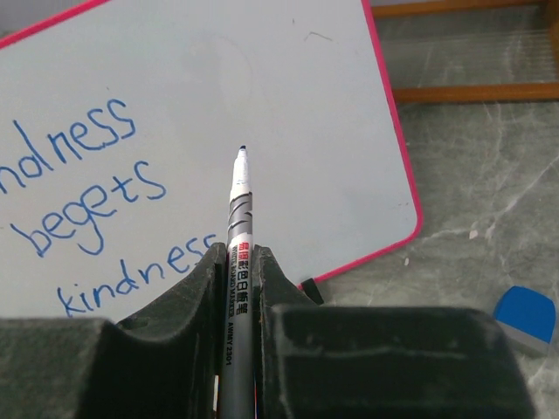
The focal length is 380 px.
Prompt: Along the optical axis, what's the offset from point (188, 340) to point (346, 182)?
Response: About 27.5 centimetres.

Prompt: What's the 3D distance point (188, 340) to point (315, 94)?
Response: They're about 27.9 centimetres apart.

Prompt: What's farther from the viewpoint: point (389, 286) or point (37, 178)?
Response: The more distant is point (389, 286).

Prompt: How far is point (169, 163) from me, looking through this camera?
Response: I'd estimate 31.0 centimetres.

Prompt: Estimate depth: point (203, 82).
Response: It's 29.4 centimetres away.

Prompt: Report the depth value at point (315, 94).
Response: Close to 31.4 centimetres.

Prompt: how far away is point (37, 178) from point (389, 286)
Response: Just about 34.2 centimetres.

